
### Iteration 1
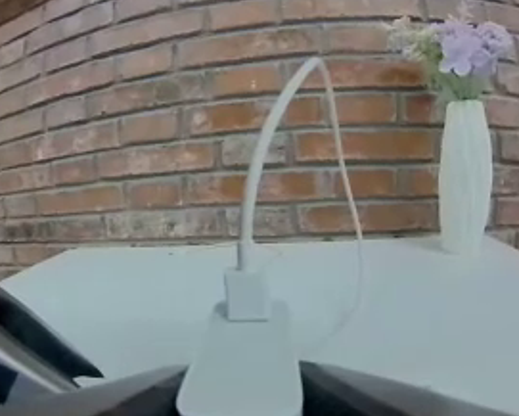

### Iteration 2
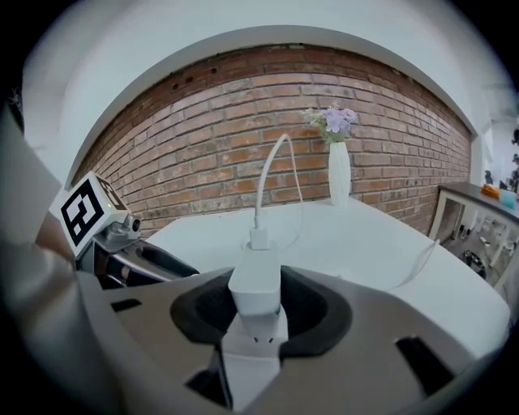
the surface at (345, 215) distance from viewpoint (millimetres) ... 318
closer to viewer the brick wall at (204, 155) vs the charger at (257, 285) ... charger
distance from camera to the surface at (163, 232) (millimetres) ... 411
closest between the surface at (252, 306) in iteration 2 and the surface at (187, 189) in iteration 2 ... surface at (252, 306) in iteration 2
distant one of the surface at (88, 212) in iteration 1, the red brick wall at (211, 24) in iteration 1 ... surface at (88, 212) in iteration 1
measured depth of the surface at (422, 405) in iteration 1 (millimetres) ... 62
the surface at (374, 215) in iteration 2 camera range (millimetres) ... 284
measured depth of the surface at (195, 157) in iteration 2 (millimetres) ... 465
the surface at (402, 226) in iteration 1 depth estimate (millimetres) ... 473
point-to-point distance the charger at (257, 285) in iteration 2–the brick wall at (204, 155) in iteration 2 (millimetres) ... 524
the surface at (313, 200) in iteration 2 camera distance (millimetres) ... 492
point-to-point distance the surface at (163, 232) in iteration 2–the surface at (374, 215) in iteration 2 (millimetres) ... 735
